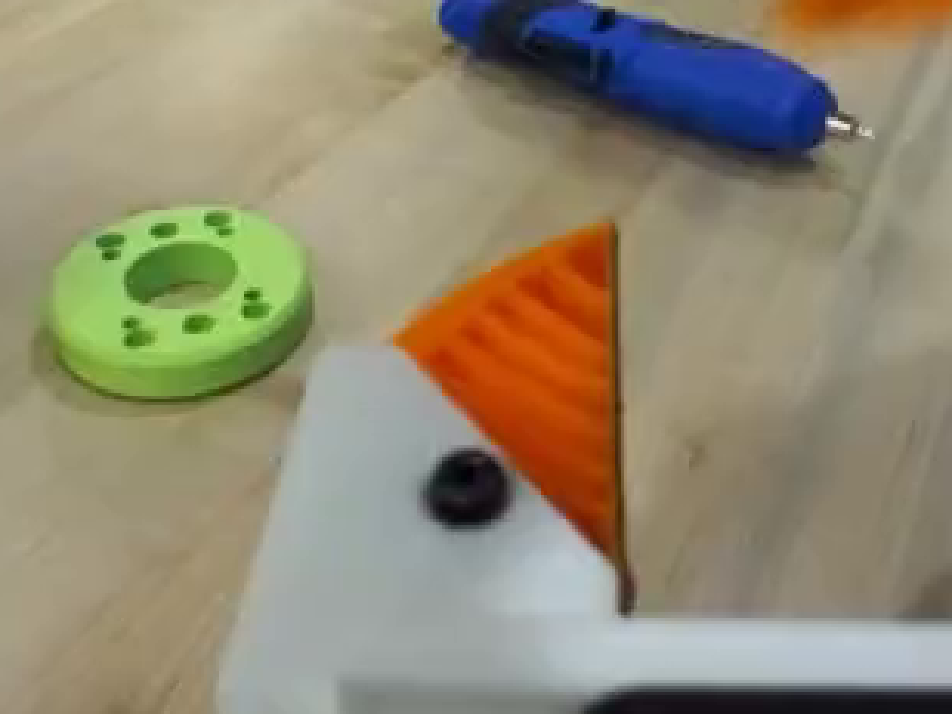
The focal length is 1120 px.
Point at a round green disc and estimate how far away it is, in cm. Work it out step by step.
Pixel: (177, 313)
Edges: (51, 302), (310, 302)
Size in pixels = 310 - 51 = 259 px
Real size ≈ 8.6 cm
Depth = focal length × real size / size in pixels = 1120 × 8.6 / 259 = 37.2 cm
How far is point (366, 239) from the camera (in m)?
0.455
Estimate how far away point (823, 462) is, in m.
0.378
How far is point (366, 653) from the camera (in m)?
0.108
